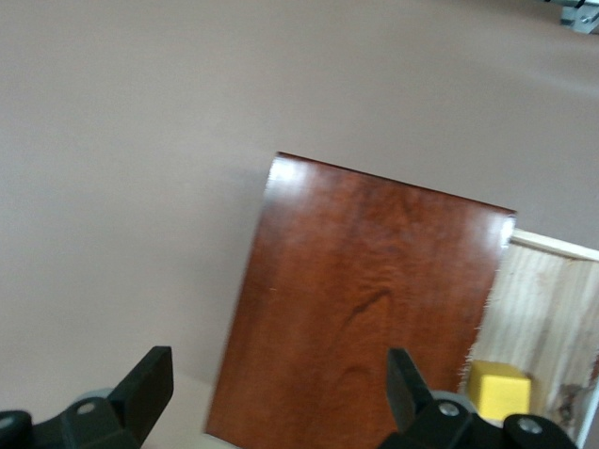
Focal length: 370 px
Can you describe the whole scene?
A shiny reddish-brown panel sits at an angle on a plain, pale surface. To its right is an open, light-coloured wooden compartment with a yellow block in it. Two black gripper parts reach in from the bottom edge, and a bit of metallic hardware shows in the top right corner.

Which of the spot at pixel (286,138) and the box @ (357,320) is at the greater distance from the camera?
The spot at pixel (286,138).

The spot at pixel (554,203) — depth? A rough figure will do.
54 cm.

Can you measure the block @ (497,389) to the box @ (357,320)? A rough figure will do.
18 cm.

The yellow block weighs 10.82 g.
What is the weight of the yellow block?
10.82 g

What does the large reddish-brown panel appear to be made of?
Polished wood

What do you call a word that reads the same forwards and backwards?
It is called a palindrome.

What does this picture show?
It shows black gripper fingers above a pale surface, with a glossy reddish-brown wooden panel and a light wooden compartment holding a yellow block.

